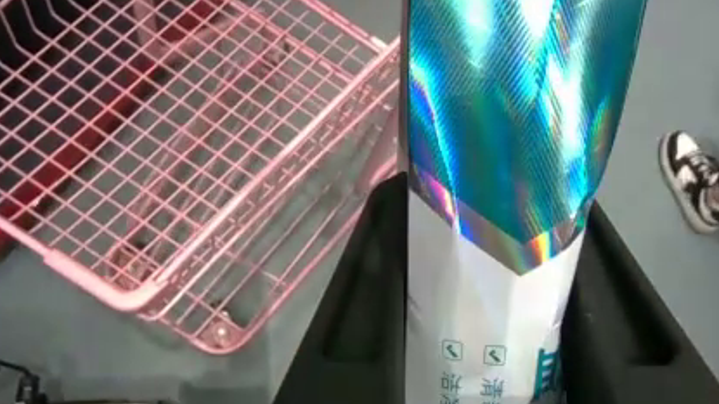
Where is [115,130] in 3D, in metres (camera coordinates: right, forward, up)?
(-0.495, 1.222, 0.143)

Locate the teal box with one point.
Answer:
[527,75]

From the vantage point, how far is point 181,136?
125.4cm

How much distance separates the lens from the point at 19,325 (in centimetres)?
111.7

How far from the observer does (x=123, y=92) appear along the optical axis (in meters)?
1.12

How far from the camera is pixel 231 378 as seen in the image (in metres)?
1.14

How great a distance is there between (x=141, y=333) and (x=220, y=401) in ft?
0.66

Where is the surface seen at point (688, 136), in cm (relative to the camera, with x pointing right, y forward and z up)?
(80.8, 131.3, 16.2)

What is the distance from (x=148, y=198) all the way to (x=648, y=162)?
1136 mm

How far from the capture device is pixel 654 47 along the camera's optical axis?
4.589ft

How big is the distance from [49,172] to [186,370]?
45.4 cm

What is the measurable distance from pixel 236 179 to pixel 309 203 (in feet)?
0.51

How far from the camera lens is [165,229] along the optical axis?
116.8 cm

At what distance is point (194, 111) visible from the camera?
1260 millimetres

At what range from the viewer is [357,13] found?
1357 millimetres
